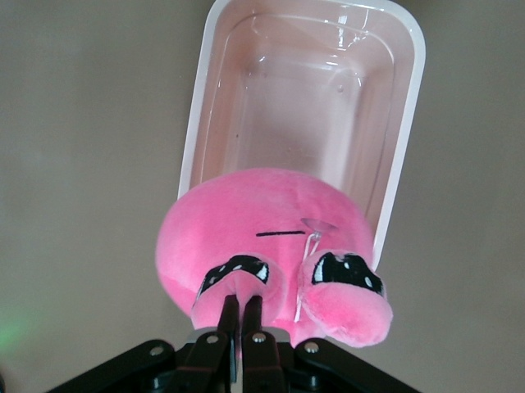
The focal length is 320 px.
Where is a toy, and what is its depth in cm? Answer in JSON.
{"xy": [272, 233], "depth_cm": 21.7}
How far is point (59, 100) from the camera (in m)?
0.485
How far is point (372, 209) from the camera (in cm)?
38.3
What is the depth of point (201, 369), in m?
0.093
